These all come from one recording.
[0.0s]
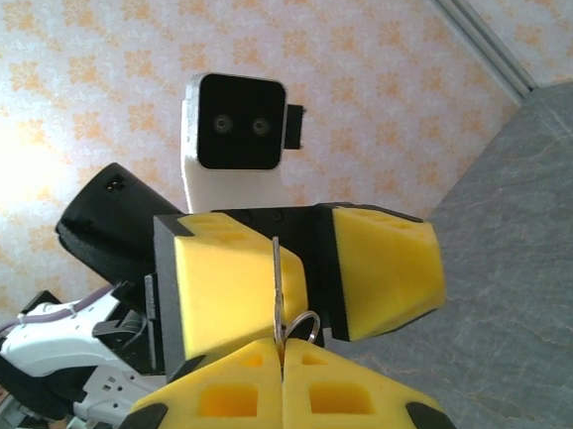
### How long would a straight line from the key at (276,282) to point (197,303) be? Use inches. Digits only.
0.9

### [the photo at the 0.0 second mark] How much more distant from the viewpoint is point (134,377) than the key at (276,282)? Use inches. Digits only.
13.9

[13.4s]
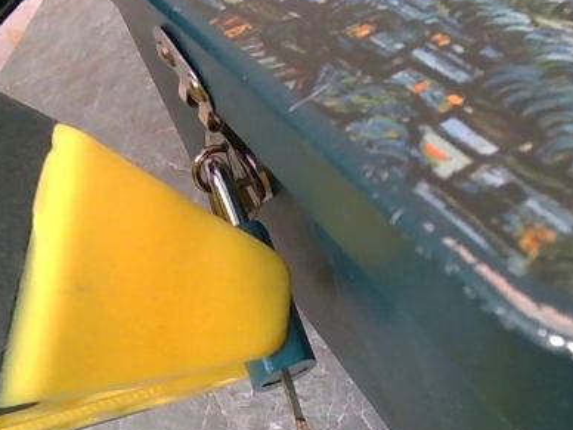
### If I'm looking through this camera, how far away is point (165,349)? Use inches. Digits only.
3.0

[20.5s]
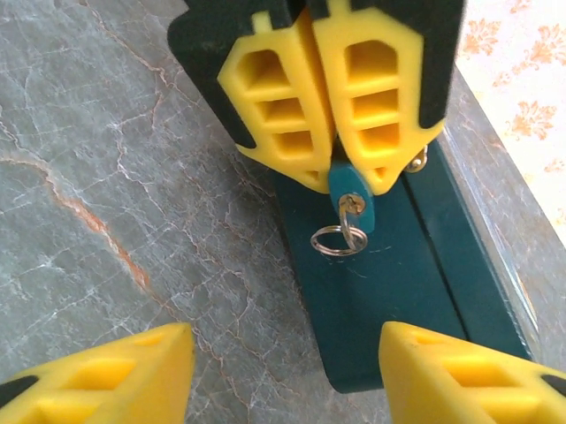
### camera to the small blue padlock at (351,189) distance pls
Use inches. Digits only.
4.1

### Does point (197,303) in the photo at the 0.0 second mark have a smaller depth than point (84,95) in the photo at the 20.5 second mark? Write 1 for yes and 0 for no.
1

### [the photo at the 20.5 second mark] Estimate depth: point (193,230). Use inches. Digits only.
7.3

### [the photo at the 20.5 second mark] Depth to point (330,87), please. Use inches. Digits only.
2.9

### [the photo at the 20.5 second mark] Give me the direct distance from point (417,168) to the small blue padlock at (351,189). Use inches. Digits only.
1.3

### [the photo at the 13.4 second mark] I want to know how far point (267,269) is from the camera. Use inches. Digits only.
3.4

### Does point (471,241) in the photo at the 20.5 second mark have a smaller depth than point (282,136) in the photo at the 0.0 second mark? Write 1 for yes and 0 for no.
1

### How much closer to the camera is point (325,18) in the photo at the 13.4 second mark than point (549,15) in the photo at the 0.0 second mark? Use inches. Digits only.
21.5

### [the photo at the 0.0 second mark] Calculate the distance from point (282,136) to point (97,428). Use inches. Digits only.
54.4

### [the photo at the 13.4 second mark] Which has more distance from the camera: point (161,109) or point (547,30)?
point (161,109)

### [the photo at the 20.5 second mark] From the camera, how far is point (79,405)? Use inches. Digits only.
2.3

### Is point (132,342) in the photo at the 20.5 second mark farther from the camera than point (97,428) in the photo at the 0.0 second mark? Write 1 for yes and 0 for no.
0

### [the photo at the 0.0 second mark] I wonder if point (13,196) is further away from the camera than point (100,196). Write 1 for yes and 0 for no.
1

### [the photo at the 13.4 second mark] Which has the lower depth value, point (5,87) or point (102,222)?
point (102,222)

